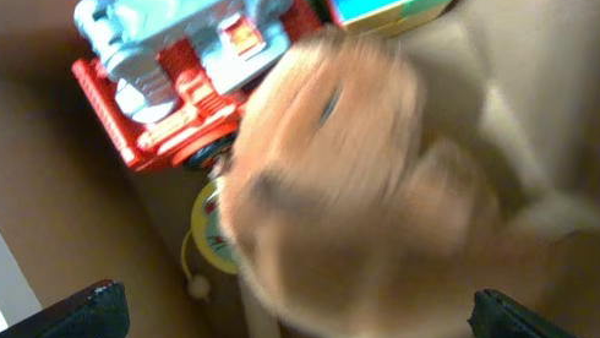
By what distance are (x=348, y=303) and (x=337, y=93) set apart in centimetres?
6.8

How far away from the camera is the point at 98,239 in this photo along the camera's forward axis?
15.5 cm

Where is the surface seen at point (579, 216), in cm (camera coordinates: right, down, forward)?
(13.3, 2.2, 18.9)

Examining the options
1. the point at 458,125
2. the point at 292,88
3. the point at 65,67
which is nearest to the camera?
the point at 292,88

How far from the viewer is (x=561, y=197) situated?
192 millimetres

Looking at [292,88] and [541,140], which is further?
[541,140]

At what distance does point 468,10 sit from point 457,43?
1.5 centimetres

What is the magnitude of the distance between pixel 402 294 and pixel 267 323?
8.9 centimetres

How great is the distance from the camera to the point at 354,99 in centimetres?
12.1

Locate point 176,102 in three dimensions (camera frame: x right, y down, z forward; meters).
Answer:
(-0.046, -0.025, 0.147)

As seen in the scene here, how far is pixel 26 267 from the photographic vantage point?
0.383ft

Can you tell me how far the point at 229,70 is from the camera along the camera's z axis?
132mm

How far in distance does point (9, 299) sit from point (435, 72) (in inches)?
7.46

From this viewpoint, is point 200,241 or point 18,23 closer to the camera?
point 18,23

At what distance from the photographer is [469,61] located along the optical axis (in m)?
0.193

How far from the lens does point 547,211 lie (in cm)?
19.4

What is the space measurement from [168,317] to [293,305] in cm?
7.5

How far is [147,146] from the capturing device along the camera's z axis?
0.495ft

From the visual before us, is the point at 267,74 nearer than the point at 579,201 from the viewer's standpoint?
Yes

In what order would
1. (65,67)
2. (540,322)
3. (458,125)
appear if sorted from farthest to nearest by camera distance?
1. (458,125)
2. (65,67)
3. (540,322)

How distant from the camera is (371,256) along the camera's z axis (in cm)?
12.9

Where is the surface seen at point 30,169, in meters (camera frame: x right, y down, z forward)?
(-0.096, 0.000, 0.139)

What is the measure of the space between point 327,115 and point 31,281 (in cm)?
10.1
